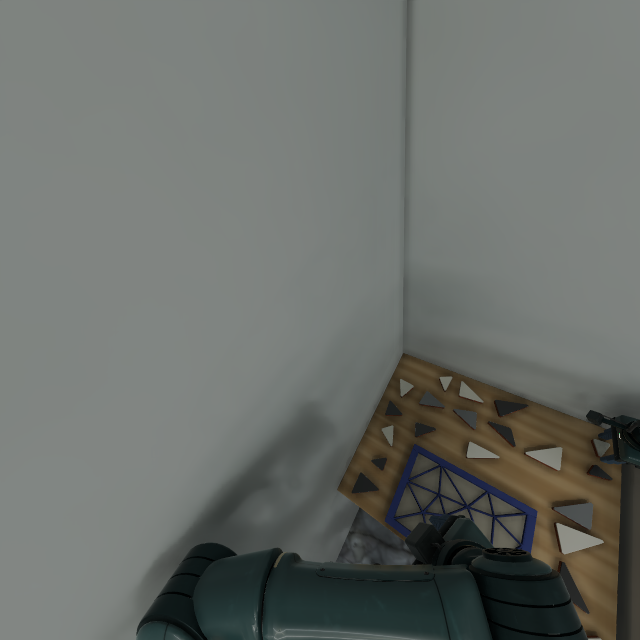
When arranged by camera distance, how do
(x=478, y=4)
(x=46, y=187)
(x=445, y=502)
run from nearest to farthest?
1. (x=46, y=187)
2. (x=478, y=4)
3. (x=445, y=502)

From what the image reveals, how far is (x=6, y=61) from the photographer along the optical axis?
0.356ft

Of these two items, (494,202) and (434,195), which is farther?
(434,195)

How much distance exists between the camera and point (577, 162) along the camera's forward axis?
363mm

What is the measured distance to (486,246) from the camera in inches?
20.87

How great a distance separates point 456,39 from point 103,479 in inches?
25.16

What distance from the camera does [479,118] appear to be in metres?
0.38

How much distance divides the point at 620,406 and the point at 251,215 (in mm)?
1033

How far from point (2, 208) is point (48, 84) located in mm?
64

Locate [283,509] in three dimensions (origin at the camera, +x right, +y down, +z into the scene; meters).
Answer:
(-0.077, 0.400, 0.521)

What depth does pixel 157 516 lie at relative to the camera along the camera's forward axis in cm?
25.4

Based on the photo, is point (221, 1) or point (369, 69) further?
point (369, 69)

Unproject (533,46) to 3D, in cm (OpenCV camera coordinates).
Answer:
(26.6, -34.1, 30.8)

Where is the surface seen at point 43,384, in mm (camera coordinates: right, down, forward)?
(-169, 39, 151)

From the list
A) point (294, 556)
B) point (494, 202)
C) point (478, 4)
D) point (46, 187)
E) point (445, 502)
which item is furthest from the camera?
point (445, 502)

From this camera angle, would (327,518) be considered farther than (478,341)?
Yes

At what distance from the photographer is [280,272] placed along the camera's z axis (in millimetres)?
293

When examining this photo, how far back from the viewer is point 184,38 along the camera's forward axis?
0.511ft

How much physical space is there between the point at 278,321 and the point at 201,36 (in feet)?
0.81

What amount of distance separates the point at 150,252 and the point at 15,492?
17.4 cm

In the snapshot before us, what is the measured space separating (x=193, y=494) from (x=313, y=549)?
81.9 centimetres

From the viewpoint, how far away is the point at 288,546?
0.62 metres

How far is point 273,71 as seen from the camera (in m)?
0.21
